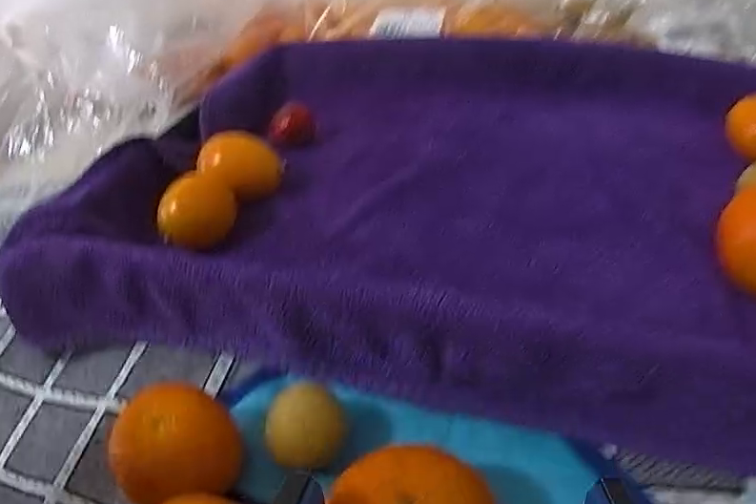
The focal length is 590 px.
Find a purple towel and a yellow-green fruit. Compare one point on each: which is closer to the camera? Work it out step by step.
Purple towel: pixel (490, 230), depth ≈ 21.8 cm
Yellow-green fruit: pixel (305, 420), depth ≈ 15.1 cm
Comparison: 15.1 < 21.8
Answer: yellow-green fruit
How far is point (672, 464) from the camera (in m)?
0.149
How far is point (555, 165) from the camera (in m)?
0.247
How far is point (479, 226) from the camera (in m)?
0.220
